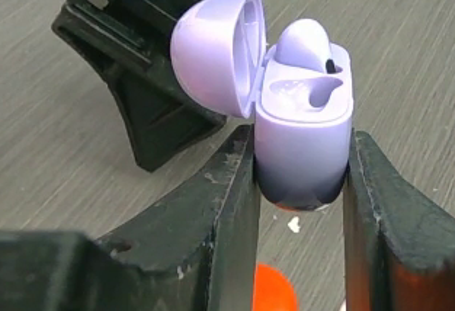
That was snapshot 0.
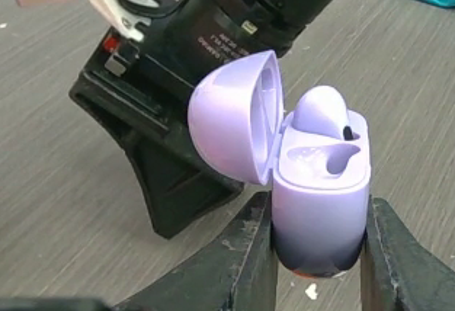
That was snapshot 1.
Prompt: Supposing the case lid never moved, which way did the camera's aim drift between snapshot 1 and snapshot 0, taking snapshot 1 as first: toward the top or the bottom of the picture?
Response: The bottom

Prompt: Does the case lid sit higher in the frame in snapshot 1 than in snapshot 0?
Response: No

